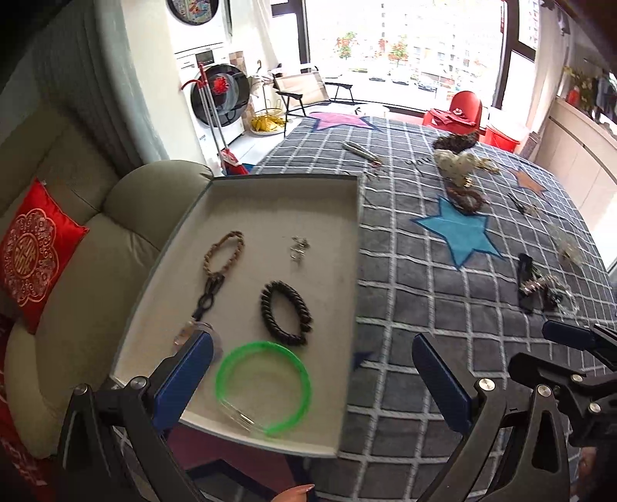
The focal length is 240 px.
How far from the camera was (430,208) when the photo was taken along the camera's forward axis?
29.1 centimetres

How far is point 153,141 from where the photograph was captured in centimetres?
65.4

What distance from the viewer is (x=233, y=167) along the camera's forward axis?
1.19 meters

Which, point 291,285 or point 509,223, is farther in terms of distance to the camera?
point 509,223

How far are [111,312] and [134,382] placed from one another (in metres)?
0.46

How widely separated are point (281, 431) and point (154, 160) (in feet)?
3.10

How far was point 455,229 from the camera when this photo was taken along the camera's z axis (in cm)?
26.6

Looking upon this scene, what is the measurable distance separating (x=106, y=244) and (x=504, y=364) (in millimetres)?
746

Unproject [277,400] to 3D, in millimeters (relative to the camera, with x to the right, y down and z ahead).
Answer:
(-26, 107, 165)

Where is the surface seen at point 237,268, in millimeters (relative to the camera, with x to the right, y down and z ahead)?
(-79, 4, 246)

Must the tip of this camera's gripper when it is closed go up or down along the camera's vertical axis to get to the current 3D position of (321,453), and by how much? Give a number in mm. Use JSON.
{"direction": "down", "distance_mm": 85}

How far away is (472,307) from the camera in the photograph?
0.656 feet

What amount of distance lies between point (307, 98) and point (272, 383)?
1.76 meters

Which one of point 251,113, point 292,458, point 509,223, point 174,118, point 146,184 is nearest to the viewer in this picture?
point 292,458

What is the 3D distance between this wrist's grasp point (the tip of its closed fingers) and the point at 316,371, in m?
0.07

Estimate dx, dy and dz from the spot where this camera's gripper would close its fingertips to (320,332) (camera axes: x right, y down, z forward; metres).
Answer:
(0.008, 0.024, 0.069)

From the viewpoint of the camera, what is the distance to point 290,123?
1685mm

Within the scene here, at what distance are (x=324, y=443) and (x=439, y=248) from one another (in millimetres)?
233

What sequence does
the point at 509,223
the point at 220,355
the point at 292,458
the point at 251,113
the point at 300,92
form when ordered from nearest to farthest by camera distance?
the point at 292,458, the point at 220,355, the point at 509,223, the point at 300,92, the point at 251,113

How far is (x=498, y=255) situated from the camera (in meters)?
0.24

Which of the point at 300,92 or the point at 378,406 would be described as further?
the point at 300,92

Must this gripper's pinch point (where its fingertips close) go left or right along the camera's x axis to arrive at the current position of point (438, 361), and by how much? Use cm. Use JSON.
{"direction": "right", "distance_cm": 5.0}

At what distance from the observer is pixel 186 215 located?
27.0cm

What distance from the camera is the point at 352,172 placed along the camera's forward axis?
13.53 inches

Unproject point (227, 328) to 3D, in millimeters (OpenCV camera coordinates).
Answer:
(-77, 59, 205)

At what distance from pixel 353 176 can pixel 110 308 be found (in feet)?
1.67
